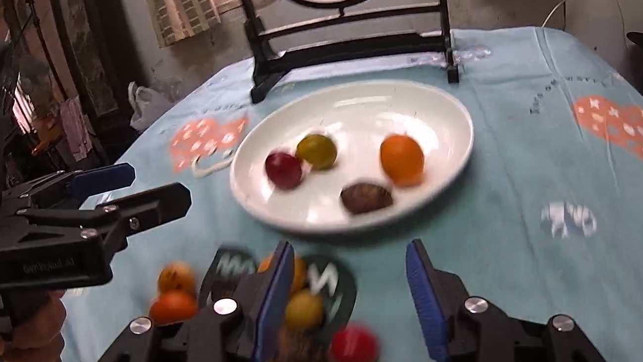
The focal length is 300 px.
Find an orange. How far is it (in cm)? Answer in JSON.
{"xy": [401, 153], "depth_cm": 24.8}
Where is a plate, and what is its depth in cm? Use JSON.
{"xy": [357, 115], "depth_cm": 38.7}
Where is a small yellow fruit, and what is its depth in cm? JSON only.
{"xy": [305, 306], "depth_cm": 18.4}
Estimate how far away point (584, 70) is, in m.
0.354
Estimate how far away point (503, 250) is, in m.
0.199
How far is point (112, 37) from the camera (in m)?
1.074
